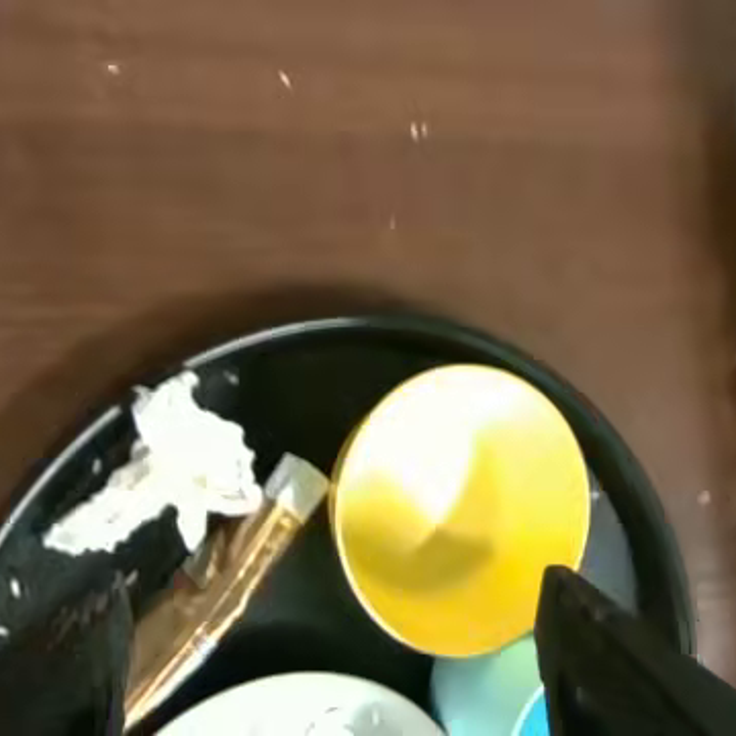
1. The yellow bowl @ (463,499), relative to the gripper: left side or right side?
A: right
B: left
A
2. How far does the black tray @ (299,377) sit from the gripper fingertips?
A: 215 mm
B: 355 mm
C: 131 mm
A
3. What is the remaining forward travel for the fingers to reach the yellow bowl?
A: 277 mm
B: 134 mm
C: 399 mm
D: 192 mm
D
